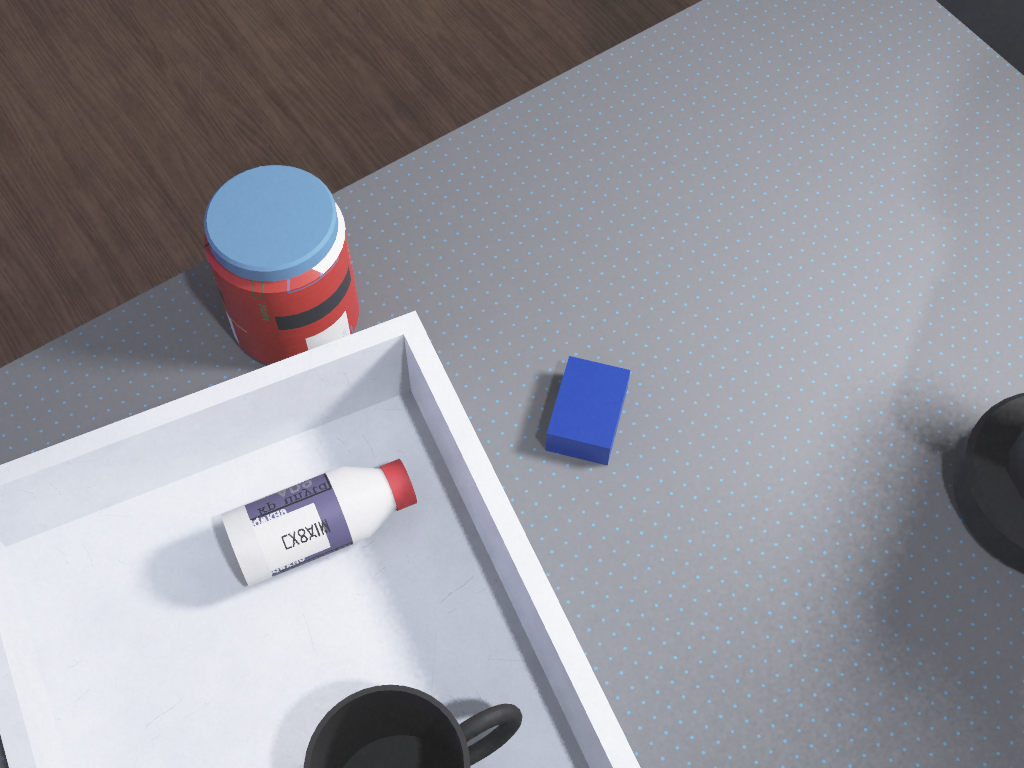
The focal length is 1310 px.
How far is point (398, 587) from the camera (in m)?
0.81
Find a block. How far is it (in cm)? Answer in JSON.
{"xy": [587, 410], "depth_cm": 84.5}
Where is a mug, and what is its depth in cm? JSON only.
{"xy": [405, 732], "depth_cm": 75.3}
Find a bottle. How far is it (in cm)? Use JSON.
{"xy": [315, 517], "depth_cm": 78.1}
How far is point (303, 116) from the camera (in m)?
2.17
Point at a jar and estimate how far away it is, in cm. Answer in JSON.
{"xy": [281, 262], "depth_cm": 78.9}
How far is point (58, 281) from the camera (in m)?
2.00
